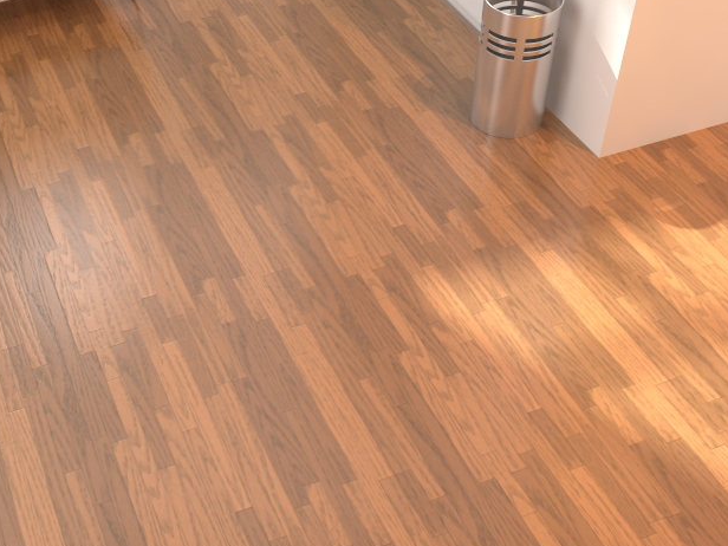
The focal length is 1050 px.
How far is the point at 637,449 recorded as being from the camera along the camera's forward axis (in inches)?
104

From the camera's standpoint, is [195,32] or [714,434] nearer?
[714,434]

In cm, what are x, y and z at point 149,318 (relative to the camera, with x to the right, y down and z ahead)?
(-61, 13, 294)

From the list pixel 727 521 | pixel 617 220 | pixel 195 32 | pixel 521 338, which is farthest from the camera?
pixel 195 32

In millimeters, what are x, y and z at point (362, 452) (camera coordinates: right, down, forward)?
(-5, 449, 2616)

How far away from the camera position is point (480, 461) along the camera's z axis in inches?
103

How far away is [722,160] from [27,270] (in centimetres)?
225

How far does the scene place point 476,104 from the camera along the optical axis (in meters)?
3.61

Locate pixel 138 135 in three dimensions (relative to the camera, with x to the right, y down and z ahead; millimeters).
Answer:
(-775, -474, 3584)

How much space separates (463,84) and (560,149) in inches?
19.2

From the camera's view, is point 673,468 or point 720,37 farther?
point 720,37

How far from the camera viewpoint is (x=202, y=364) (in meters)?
2.81

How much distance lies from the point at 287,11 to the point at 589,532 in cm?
254

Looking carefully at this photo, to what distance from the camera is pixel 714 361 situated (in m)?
2.89

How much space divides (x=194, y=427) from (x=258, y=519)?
0.33m

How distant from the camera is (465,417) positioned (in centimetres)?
271

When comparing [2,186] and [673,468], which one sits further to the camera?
[2,186]

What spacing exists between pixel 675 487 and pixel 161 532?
124 centimetres

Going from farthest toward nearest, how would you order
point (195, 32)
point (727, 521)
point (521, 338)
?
point (195, 32)
point (521, 338)
point (727, 521)

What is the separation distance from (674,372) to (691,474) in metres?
0.33

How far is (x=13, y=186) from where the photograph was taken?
336 cm

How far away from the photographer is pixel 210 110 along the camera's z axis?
3702 mm

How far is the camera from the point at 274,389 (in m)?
2.76
